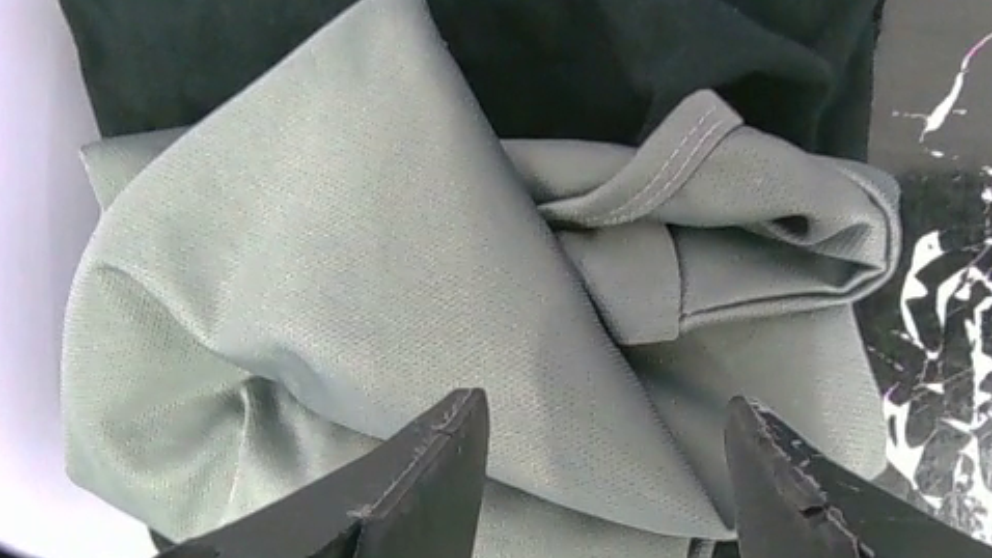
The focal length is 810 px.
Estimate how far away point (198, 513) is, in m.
0.245
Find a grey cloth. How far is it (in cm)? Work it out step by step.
Location: (328, 258)
Opposite edges: (105, 213), (882, 430)
Span in the image = sqrt((882 - 105)^2 + (430 - 213)^2) = 807 px
Physical span ≈ 20.1 cm
Depth = focal length * physical span / span in the image = 810 * 20.1 / 807 = 20.2 cm
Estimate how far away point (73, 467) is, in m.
0.241
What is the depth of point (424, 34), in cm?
20.1
